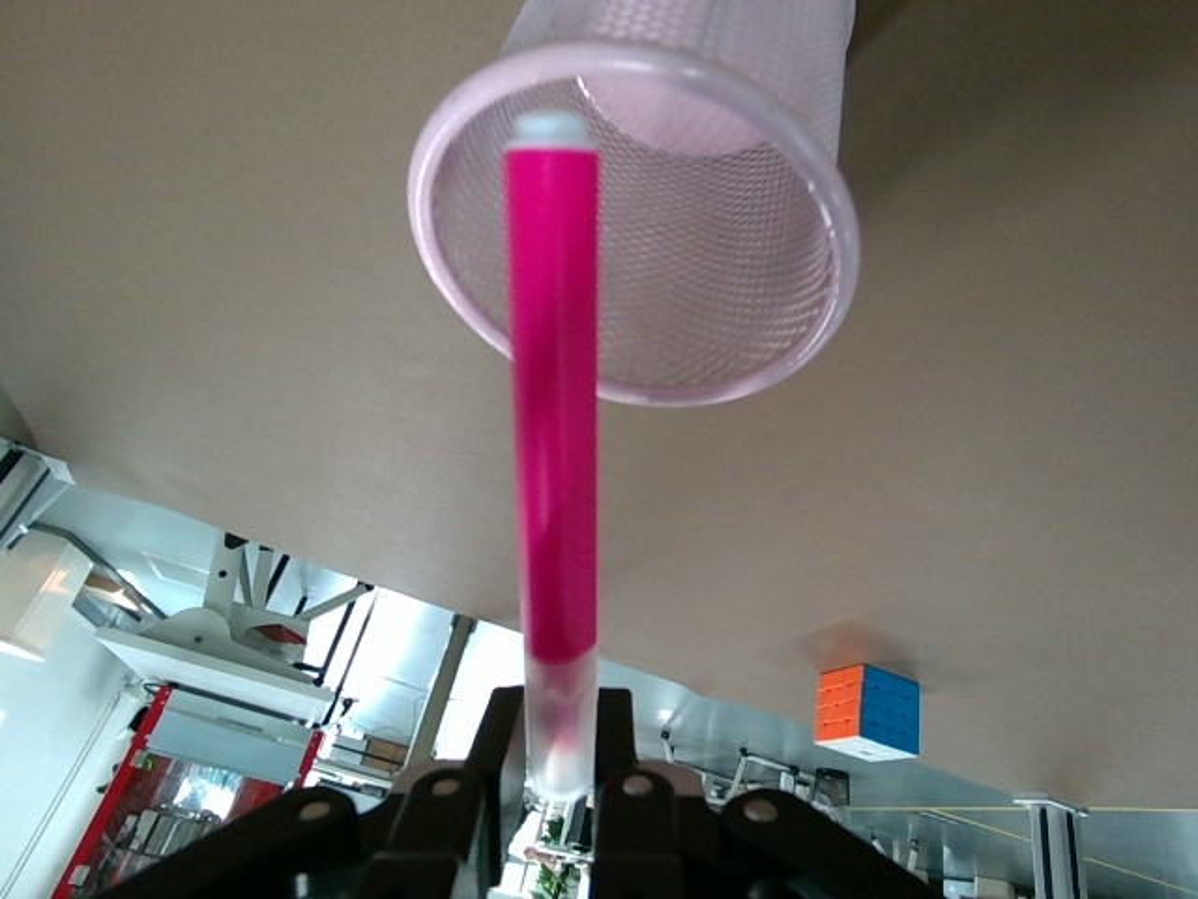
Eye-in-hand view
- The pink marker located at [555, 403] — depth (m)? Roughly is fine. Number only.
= 0.10
